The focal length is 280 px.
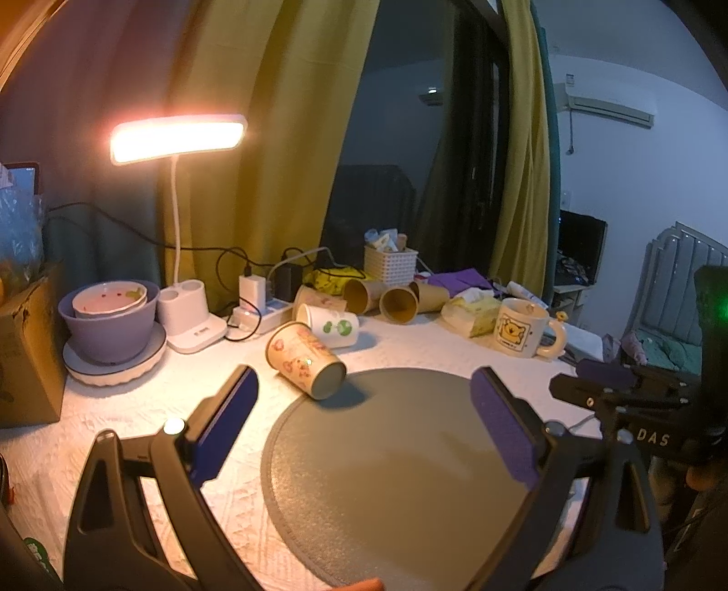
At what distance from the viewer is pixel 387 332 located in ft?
1.654

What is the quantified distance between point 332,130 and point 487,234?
3.103ft

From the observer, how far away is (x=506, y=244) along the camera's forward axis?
44.25 inches

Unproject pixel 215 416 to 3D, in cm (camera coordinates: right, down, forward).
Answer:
(-4.8, 4.0, 7.6)

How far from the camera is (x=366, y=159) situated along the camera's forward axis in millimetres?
858

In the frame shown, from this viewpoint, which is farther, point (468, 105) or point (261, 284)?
point (468, 105)

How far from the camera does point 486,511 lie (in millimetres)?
168

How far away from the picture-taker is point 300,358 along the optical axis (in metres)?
0.297

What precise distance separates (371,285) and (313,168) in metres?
0.255

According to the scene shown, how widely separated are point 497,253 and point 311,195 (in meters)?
0.953

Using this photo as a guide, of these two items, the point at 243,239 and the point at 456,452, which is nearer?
the point at 456,452

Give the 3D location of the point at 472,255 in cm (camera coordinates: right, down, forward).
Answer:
(52.0, -18.4, 123.0)

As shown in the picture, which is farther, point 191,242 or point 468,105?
point 468,105

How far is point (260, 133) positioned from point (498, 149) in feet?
3.640

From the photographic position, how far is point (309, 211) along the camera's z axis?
0.522 m

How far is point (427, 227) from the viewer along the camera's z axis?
4.031 feet

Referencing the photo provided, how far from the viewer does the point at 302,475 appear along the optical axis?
7.93 inches

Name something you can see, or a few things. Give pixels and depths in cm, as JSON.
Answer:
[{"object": "round grey mat", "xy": [401, 468], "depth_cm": 22.0}, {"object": "lit desk lamp", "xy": [179, 138], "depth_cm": 20.6}]
